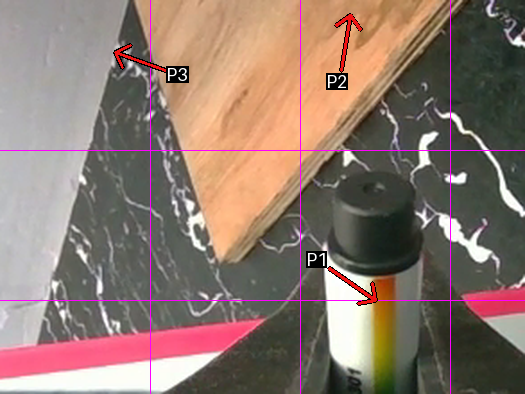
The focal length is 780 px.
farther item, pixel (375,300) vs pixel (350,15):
Pixel (350,15).
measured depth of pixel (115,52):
56.7 centimetres.
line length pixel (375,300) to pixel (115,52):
49.9 centimetres.
